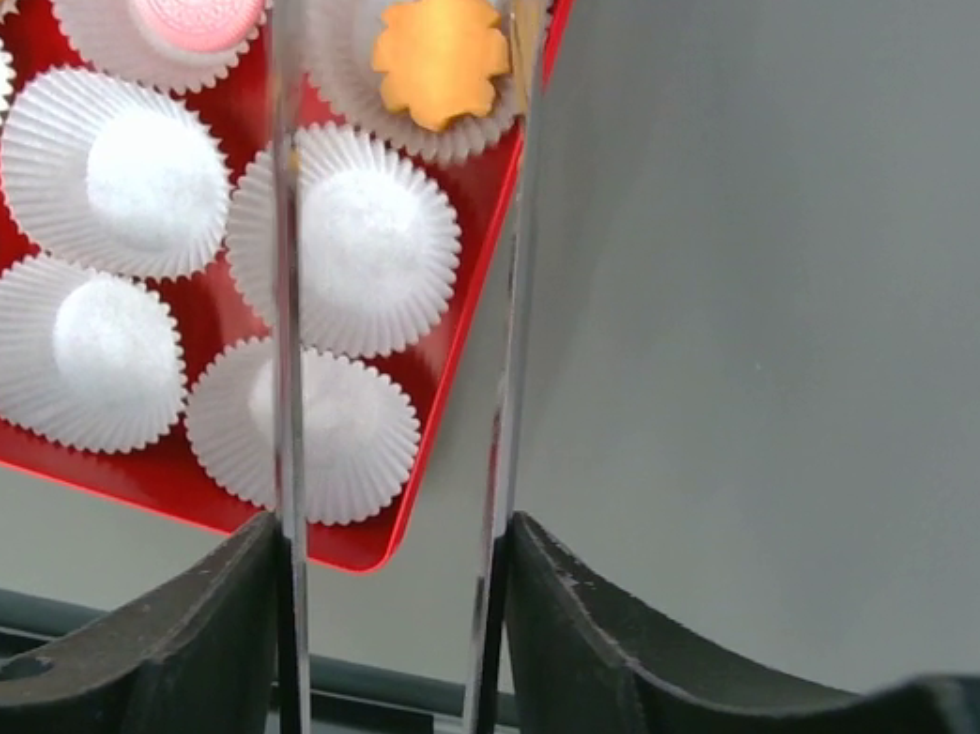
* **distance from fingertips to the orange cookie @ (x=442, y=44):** 15.9 cm.
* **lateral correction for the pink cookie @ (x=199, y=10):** Left.
